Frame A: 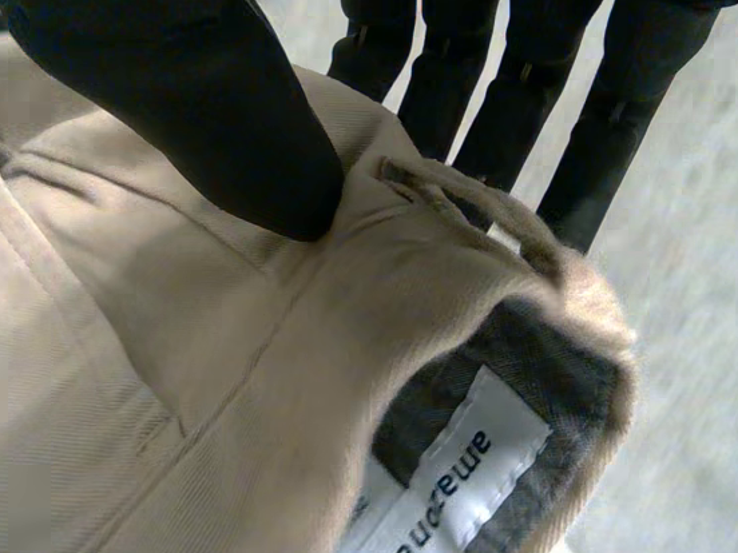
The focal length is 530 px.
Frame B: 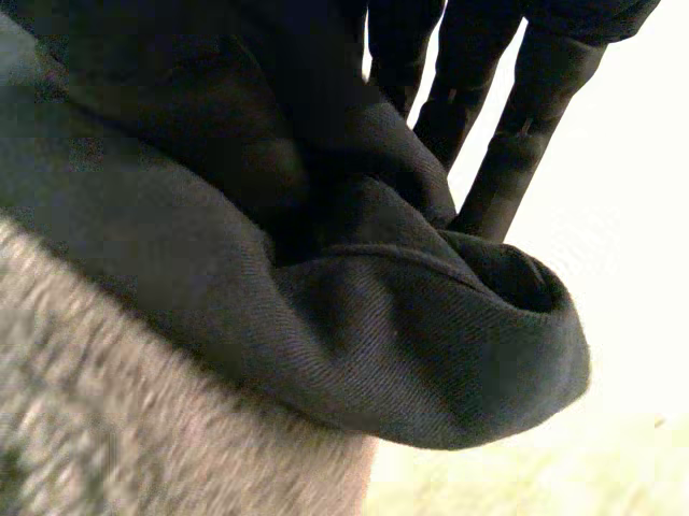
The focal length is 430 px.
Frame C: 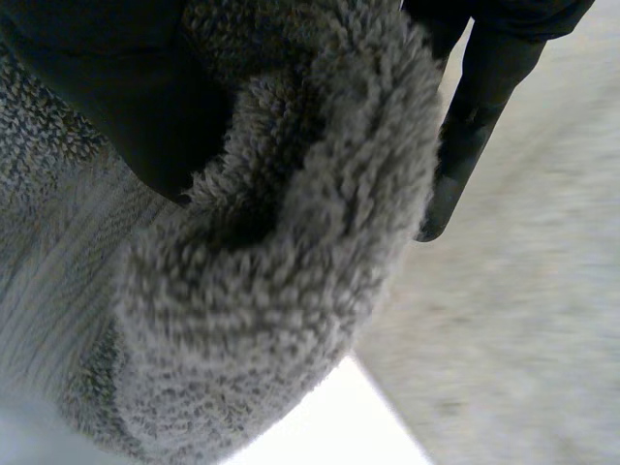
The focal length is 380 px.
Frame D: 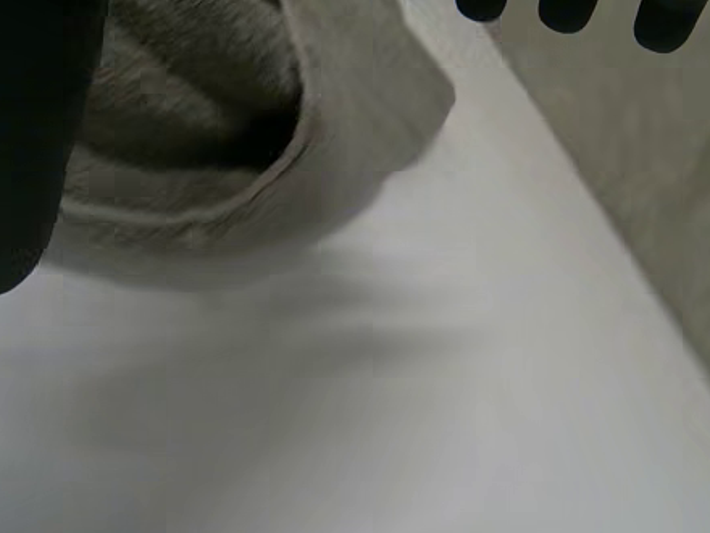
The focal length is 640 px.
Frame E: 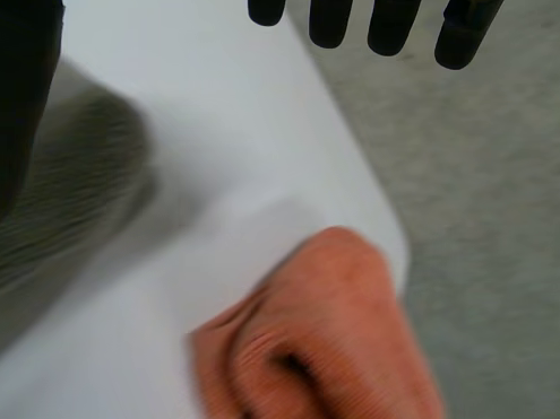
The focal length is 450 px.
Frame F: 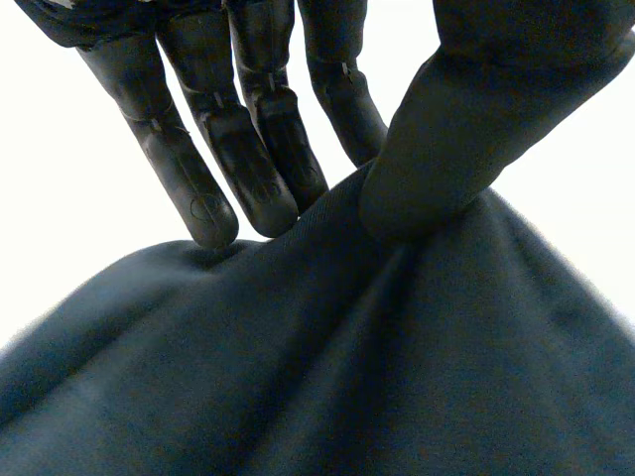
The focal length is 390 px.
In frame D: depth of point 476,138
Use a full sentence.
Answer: Relative to the camera, point 476,138 sits at a depth of 48.6cm.
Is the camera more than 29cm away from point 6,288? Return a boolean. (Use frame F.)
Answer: True
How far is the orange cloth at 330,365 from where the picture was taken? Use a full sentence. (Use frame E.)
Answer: The distance between the camera and the orange cloth at 330,365 comes out to 20.5cm.
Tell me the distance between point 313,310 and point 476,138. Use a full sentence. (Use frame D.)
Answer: The vector from point 313,310 to point 476,138 has a length of 28.6cm.
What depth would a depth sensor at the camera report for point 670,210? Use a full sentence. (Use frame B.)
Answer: The distance between the lens and point 670,210 is 55.0cm.
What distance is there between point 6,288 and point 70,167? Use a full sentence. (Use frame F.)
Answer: Going straight from point 6,288 to point 70,167 covers 19.3cm.
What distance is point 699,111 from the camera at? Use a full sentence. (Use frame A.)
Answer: Point 699,111 sits 50.7cm from the camera.
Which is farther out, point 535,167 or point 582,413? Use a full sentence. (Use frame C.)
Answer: When point 535,167 and point 582,413 are compared by camera distance, the farther is point 535,167.
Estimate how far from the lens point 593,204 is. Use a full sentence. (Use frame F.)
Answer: The z-distance from the camera to point 593,204 is 75.9cm.
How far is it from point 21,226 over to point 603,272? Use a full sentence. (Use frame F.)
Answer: Measured point to point, point 21,226 and point 603,272 are 96.1cm apart.
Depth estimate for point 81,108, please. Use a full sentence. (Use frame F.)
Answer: Point 81,108 appears at a camera distance of 62.0cm.
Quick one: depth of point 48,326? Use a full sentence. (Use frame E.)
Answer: The distance from the camera to point 48,326 is 17.4cm.
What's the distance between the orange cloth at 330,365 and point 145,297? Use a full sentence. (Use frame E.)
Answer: The real-world distance between the orange cloth at 330,365 and point 145,297 is approximately 9.5cm.
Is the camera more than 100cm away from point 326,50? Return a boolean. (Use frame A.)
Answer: False
